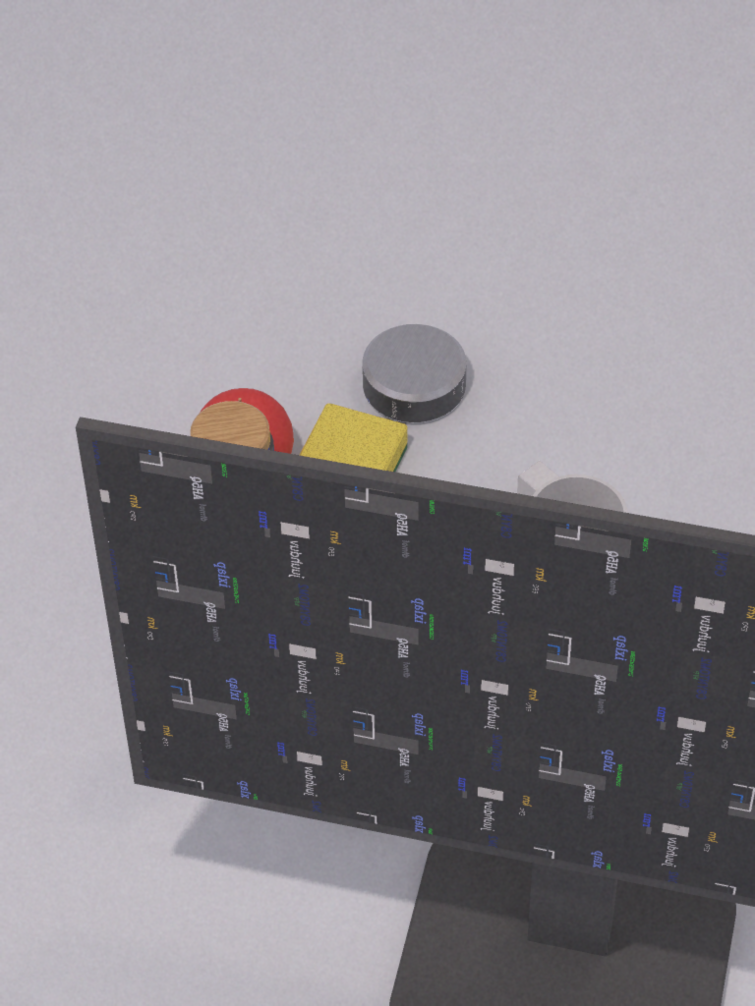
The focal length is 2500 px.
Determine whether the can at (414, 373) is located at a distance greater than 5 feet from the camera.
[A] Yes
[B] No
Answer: A
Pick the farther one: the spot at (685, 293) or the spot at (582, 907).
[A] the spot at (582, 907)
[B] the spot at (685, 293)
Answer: B
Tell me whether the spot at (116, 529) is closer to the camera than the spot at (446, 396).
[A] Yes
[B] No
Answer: A
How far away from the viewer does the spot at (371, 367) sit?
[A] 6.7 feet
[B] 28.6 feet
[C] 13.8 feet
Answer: A
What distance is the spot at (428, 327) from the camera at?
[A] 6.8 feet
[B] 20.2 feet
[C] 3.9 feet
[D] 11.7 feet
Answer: A
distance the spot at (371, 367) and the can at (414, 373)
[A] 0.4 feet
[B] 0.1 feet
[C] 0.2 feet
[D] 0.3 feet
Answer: B
